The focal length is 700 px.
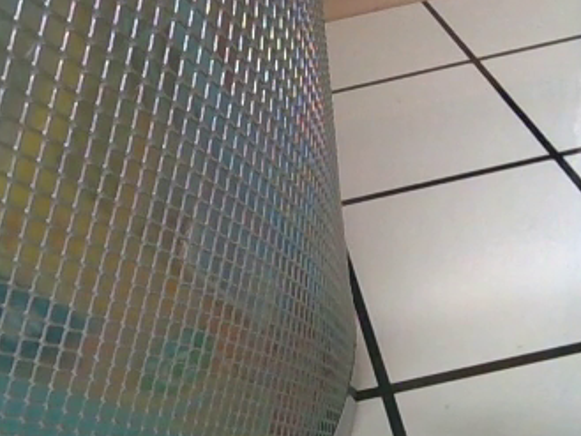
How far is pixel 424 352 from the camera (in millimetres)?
233

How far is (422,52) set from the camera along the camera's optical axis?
0.403m

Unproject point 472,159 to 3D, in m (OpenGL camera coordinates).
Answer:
(0.081, 0.026, -0.313)

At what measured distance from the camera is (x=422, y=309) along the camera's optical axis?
9.76 inches

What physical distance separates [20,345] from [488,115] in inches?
11.23

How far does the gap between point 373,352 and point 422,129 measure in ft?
0.459

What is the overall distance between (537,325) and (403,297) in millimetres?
46

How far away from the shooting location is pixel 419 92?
36.8 cm

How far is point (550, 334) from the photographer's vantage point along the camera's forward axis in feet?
0.755

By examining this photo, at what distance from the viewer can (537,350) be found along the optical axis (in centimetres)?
22.6

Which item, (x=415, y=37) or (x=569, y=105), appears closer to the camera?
(x=569, y=105)

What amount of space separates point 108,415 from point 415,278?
0.549 ft

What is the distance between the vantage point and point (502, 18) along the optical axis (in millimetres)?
418

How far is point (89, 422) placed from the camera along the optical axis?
111 mm

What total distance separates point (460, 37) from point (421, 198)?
0.154m

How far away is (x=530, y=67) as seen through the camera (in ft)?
1.205

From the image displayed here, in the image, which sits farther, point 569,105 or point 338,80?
point 338,80

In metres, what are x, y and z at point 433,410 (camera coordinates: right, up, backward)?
(0.043, -0.058, -0.215)

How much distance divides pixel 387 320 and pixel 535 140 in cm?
12.5

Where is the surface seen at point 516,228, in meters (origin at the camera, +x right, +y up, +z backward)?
(0.087, -0.004, -0.273)
